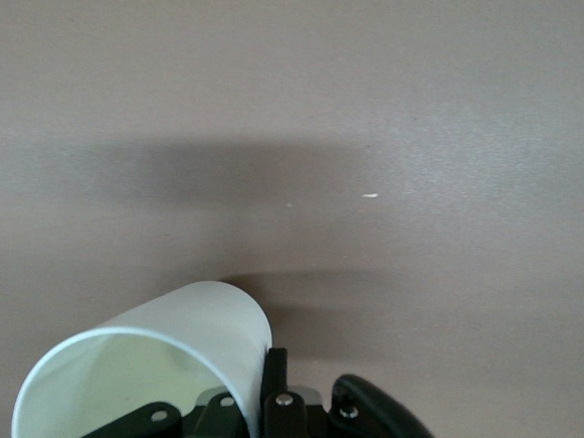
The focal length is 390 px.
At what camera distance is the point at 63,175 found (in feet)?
0.65

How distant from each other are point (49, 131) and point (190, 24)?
0.09 meters

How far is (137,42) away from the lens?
0.19 m

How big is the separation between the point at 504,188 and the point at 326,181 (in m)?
0.08

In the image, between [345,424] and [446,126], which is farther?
[446,126]

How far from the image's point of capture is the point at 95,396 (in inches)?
5.48

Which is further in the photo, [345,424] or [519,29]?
[519,29]

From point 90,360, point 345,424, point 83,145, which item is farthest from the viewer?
point 83,145

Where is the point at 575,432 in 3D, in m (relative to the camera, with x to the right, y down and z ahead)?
(0.138, 0.104, 0.187)

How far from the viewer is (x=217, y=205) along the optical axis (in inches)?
7.52

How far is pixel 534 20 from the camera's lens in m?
0.17

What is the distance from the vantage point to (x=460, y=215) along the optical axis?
0.593 feet

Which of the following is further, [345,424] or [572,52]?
[572,52]

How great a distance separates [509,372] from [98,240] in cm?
21.6

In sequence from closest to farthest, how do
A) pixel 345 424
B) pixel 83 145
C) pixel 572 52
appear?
pixel 345 424, pixel 572 52, pixel 83 145

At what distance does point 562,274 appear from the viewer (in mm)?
179

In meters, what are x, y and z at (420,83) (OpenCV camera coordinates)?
(0.058, -0.061, 0.176)

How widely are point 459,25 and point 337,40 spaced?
0.176 ft

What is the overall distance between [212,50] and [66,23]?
74mm

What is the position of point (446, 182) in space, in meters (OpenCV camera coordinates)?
(0.071, -0.017, 0.180)

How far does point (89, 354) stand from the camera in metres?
0.14

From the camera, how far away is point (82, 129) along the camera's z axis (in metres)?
0.19
